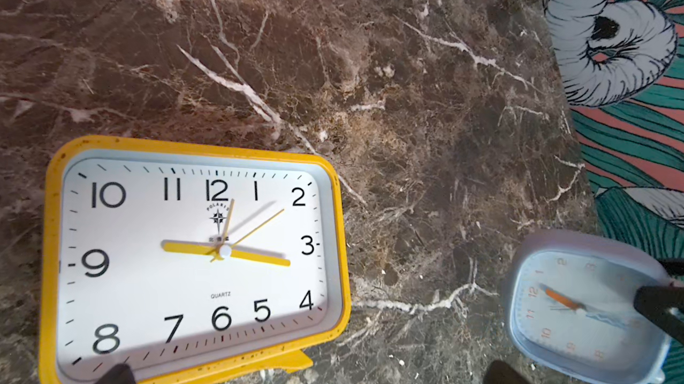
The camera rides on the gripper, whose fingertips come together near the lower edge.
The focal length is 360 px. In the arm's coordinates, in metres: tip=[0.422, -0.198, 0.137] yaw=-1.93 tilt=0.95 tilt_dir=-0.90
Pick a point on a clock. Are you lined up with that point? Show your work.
Clock: pixel (196, 270)
Spot straight below the gripper: (193, 345)
Error right in the picture ≈ -0.001 m
Error up in the picture ≈ 0.032 m
Picture right, in the arm's axes = (cos(yaw), sin(yaw)) = (cos(-1.93), sin(-1.93)) = (-0.352, -0.936)
Picture up, in the arm's axes = (-sin(yaw), cos(yaw)) = (0.936, -0.352)
Move = error right · picture right + error up · picture up = -0.001 · (-0.352, -0.936) + 0.032 · (0.936, -0.352) = (0.030, -0.010) m
Target = tip + move = (0.422, -0.198) + (0.030, -0.010) = (0.452, -0.208) m
Length of the move = √(0.030² + (-0.010)²) = 0.032 m
Lined up (within 0.02 m)? 0.032 ≥ 0.02, so no
